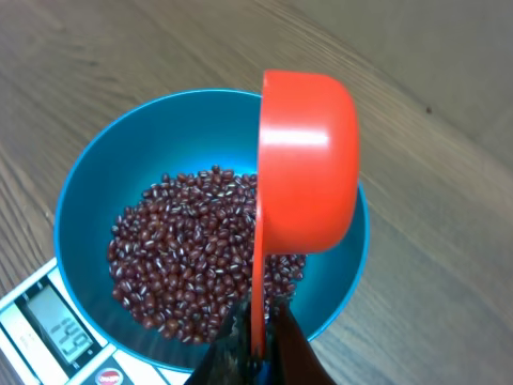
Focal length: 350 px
<question>Give the two-axis move, ignoring depth, that centers the gripper on the white scale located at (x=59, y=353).</question>
<answer>134 millimetres left, then 114 millimetres down.</answer>
<question>Is the blue bowl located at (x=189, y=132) sitting left or right of the fingertips?</question>
<answer>Left.</answer>
<question>How far am I from the orange scoop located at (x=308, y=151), measured at the fingertips?</question>
<answer>47 millimetres.</answer>
